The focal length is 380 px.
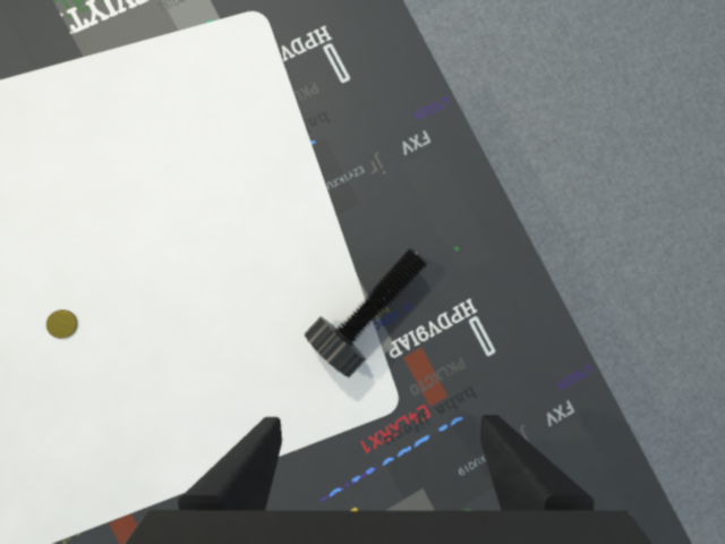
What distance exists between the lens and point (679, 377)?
110.5 centimetres

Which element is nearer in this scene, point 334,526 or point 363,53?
point 334,526

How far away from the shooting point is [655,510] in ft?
1.09

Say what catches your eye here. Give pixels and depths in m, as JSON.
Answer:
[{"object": "bolt", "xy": [368, 309], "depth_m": 0.287}, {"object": "coin", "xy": [61, 323], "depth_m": 0.296}]

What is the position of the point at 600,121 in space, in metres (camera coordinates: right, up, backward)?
(0.698, 0.439, -1.117)

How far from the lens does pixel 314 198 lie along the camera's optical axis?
0.32 m

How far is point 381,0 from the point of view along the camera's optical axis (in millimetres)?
330

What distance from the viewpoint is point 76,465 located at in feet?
0.97

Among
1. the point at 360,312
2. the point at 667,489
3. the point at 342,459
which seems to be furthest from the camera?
the point at 667,489

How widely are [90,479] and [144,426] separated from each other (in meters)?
0.06

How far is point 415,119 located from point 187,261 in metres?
0.22

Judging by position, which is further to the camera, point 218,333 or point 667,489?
point 667,489

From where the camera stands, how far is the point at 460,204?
32.8cm

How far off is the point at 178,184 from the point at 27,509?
0.27m

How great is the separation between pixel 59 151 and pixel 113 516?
0.29 meters

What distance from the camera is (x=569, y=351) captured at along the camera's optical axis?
0.33 m

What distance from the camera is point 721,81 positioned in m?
1.15

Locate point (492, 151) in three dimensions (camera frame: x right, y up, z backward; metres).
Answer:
(0.369, 0.344, -1.087)
